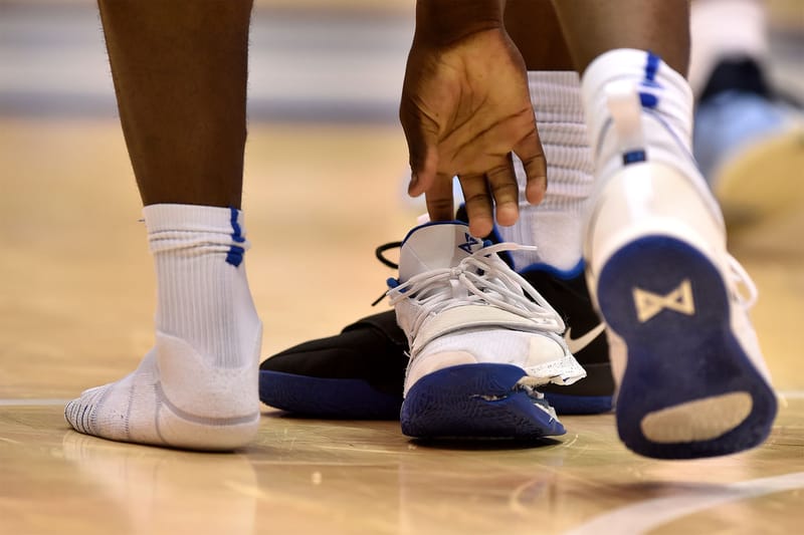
[INFO] viewer distance to the black sneaker at pixel column 383, row 361 (meters): 1.82
[INFO] camera depth of the white crew sock at pixel column 188, row 341 (meters): 1.53
[INFO] breadth of the white crew sock at pixel column 188, row 341 (meters): 0.09
[INFO] the white basketball sneaker at pixel column 672, row 299 span across (meters): 0.10
